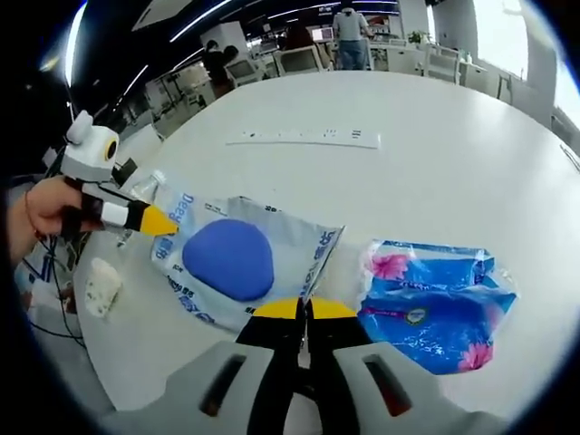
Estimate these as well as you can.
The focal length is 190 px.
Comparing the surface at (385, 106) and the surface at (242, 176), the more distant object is the surface at (385, 106).
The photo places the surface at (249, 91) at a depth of 68.9 centimeters.
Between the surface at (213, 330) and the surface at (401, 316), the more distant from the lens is the surface at (213, 330).
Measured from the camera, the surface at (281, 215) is 18.7 centimeters away.
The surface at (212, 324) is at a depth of 14.0 centimeters.
